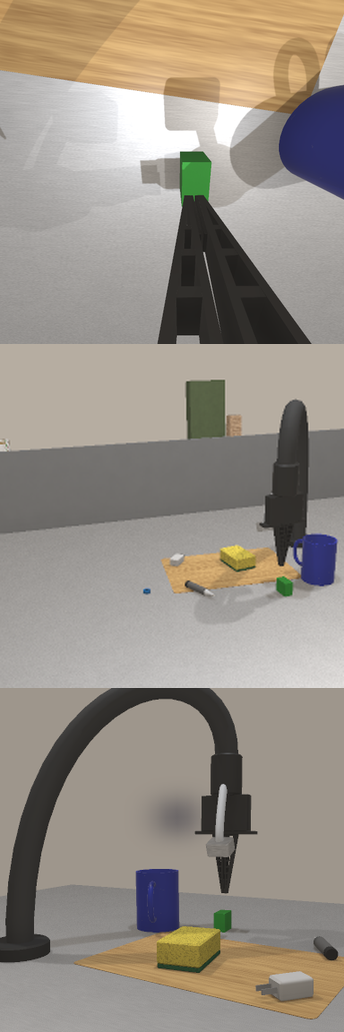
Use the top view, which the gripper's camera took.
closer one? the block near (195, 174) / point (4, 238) block near (195, 174)
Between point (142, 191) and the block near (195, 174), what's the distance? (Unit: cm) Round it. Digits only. 7
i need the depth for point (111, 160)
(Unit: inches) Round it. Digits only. 6
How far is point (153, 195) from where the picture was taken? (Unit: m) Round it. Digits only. 0.16
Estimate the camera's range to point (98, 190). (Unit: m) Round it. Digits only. 0.16
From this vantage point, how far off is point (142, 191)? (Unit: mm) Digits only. 159
